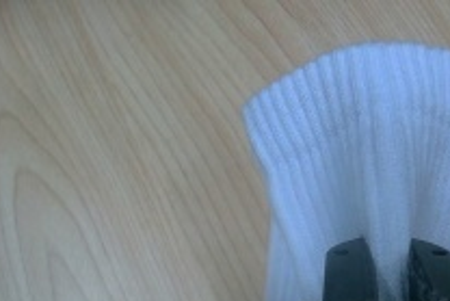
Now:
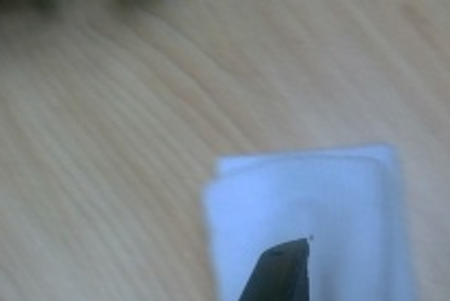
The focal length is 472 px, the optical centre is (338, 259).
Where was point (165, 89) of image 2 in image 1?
[234, 26]
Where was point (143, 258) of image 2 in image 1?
[200, 185]
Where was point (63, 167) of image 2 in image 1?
[131, 89]
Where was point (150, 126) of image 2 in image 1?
[216, 60]
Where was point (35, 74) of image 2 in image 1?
out of view
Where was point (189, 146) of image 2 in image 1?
[252, 84]
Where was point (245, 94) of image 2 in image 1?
[310, 40]
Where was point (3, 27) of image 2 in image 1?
out of view
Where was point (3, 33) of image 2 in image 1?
out of view
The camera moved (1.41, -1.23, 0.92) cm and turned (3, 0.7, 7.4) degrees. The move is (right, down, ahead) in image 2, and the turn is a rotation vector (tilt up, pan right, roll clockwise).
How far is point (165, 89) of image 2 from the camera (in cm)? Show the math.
Match in image 1: (234, 26)
Lens distortion: small
With the camera's turn undone = (234, 26) rotated by (-3, -0.7, -7.4) degrees = (203, 70)
Parallax in x = 203 - 165 = 38 px
Pixels from centre = 203 - 338 = -135 px
Depth = (focal length × move right - pixels from centre × move ahead) / parallax = (472 × 1.41 - (-135) × 0.92) / 38 = (665.52 - (-124.2)) / 38 = 789.72 / 38 = 20.8 cm
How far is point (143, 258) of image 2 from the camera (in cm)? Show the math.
Match in image 1: (200, 185)
Lens distortion: small
With the camera's turn undone = (200, 185) rotated by (-3, -0.7, -7.4) degrees = (188, 229)
Parallax in x = 188 - 143 = 45 px
Pixels from centre = 188 - 338 = -150 px
Depth = (focal length × move right - pixels from centre × move ahead) / parallax = (472 × 1.41 - (-150) × 0.92) / 45 = (665.52 - (-138)) / 45 = 803.52 / 45 = 17.9 cm
